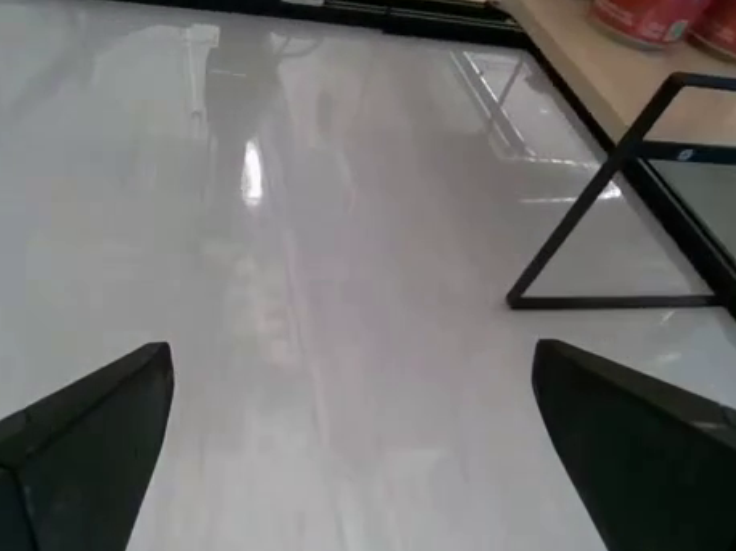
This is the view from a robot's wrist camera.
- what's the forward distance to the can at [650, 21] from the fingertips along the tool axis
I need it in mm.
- The can at [650, 21]: 272 mm.
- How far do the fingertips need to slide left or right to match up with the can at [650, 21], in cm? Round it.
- Just about 21 cm to the right.
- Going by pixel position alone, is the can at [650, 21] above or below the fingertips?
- In the picture, the can at [650, 21] is above the fingertips.
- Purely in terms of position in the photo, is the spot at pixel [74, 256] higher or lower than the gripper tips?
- The spot at pixel [74, 256] is higher in the photo.
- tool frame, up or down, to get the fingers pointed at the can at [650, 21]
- It's up.
